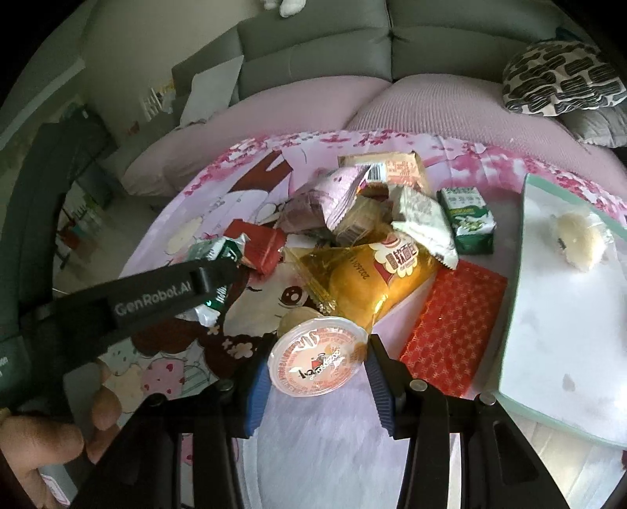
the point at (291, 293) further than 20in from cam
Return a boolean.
false
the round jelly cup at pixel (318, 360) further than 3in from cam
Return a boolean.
true
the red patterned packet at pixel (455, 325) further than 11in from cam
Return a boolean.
false
